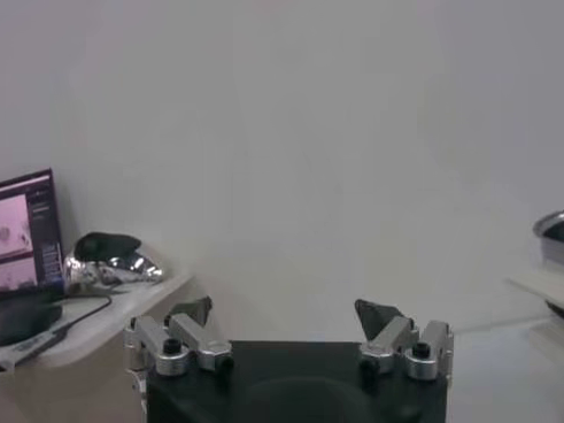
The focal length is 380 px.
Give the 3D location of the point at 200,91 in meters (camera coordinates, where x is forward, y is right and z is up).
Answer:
(0.704, -0.153, 0.224)

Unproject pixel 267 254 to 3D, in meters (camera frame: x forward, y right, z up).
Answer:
(0.718, -0.029, -0.082)

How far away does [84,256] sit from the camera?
68.0 centimetres

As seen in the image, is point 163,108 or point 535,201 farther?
point 163,108

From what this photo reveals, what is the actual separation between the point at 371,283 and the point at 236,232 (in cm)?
26.9

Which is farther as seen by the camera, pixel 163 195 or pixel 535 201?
pixel 163 195

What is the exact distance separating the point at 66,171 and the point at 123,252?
23.1 cm

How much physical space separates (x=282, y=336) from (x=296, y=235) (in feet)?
0.66

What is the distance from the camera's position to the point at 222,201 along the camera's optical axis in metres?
0.72

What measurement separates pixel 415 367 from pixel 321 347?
4.2cm

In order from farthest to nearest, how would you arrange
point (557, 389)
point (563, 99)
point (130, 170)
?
1. point (130, 170)
2. point (563, 99)
3. point (557, 389)

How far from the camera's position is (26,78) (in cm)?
75.3

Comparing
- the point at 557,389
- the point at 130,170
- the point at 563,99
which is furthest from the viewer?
the point at 130,170

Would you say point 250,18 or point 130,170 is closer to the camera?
point 250,18

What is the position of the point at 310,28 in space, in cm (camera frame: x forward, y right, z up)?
(66.5, 5.0, 32.2)

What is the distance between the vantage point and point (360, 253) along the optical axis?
69.3 cm

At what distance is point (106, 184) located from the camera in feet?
2.46

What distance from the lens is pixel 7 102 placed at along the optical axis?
76.5 cm

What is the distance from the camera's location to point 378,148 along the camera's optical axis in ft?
2.20

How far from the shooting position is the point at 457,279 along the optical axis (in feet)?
2.21

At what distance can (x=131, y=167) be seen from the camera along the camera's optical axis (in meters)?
0.74

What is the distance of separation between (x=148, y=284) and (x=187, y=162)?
237 mm

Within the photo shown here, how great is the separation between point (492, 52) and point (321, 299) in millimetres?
514
